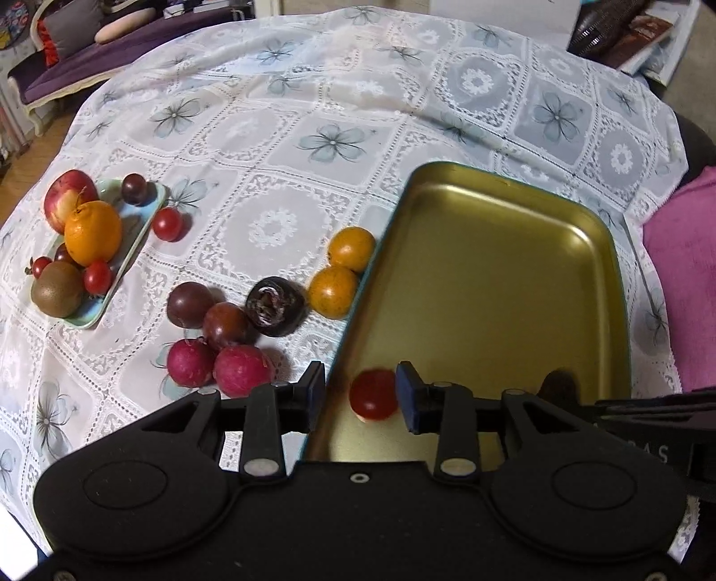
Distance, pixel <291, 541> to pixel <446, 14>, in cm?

About 80.6 centimetres, straight-line.

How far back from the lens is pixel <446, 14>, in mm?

507 millimetres from the camera.

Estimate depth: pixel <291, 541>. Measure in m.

The camera is 0.042 metres from pixel <291, 541>.

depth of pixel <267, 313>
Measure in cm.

It's 23.0 centimetres away.

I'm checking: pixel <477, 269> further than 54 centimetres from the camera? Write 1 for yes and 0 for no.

0

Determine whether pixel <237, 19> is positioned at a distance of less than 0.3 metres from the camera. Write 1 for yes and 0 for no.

0

